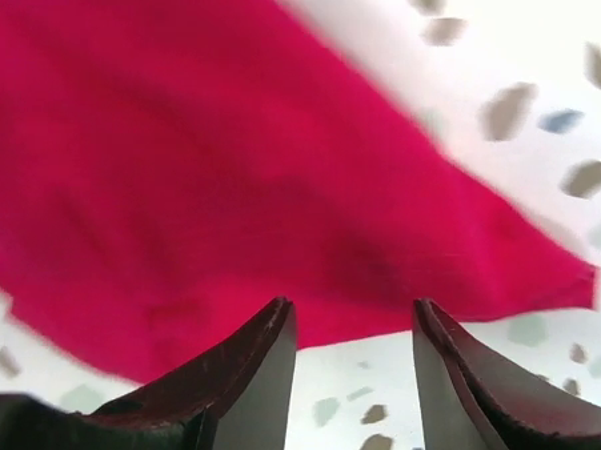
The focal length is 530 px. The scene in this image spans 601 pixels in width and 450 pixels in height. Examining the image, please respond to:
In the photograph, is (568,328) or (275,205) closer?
(275,205)

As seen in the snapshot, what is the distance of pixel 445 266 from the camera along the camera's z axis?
0.180 meters

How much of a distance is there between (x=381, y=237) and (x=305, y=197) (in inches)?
1.14

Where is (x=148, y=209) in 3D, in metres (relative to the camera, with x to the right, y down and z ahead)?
(-0.049, -0.005, 0.179)

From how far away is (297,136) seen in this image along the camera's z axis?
164mm

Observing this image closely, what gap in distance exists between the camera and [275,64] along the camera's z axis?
157 millimetres

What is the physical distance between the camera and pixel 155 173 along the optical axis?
6.85 inches

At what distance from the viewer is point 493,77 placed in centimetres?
16.4

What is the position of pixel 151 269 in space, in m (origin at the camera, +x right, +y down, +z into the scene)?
(-0.051, 0.016, 0.187)

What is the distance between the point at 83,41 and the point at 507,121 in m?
0.131

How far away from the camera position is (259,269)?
188mm

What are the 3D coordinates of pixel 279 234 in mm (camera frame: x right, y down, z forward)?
(-7, 4, 181)

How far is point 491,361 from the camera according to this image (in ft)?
0.302

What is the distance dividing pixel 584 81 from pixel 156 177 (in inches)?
5.58

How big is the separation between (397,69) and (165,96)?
0.234 ft

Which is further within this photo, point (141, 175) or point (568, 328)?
point (568, 328)

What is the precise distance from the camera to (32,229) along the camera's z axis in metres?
0.180

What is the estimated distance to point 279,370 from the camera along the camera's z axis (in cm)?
12.0

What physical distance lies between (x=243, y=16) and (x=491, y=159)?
0.299 ft

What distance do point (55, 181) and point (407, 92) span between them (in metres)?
0.115
